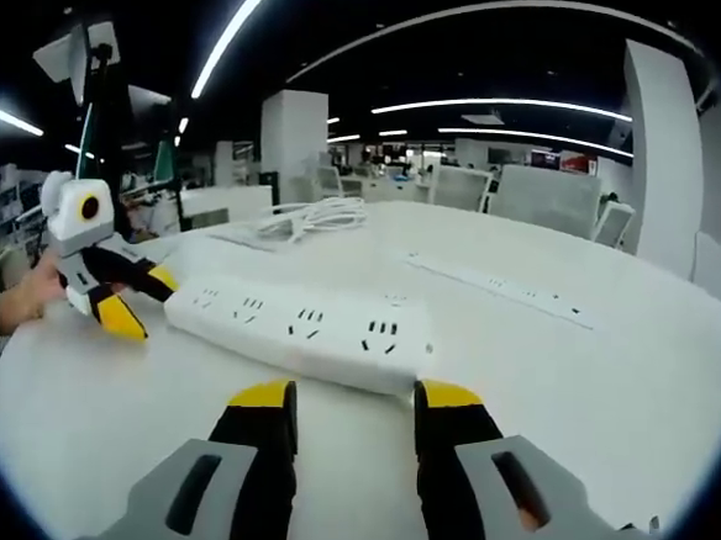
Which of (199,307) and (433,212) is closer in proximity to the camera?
(199,307)

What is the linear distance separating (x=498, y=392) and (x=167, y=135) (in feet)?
6.096

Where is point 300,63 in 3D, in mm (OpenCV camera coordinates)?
(-882, -3099, 2931)

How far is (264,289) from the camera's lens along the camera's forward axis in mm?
192

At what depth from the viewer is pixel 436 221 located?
0.629 metres

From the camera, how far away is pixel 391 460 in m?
0.096

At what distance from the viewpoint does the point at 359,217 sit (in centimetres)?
54.6

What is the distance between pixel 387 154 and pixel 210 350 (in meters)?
5.152

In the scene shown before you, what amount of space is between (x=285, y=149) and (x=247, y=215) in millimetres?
2692

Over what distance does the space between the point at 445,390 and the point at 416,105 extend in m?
5.233

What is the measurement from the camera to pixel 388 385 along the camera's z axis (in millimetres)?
132

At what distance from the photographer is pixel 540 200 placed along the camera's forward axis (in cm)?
75.7

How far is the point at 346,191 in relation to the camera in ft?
10.246

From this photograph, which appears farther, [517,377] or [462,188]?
[462,188]

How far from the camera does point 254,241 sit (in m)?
0.417

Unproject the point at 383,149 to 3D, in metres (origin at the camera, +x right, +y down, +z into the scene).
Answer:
(0.455, -2.379, 4.771)

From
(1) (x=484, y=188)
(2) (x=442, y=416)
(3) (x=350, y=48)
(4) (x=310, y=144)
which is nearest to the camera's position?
(2) (x=442, y=416)

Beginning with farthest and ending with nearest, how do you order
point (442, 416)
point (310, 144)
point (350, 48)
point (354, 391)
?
point (310, 144) > point (350, 48) > point (354, 391) > point (442, 416)

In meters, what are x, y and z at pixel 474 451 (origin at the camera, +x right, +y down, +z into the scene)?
(0.034, 0.053, 0.057)

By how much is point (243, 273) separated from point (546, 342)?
322 mm

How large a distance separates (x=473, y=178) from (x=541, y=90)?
3016 mm

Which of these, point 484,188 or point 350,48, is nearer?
point 484,188

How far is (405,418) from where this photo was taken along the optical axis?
0.119 m
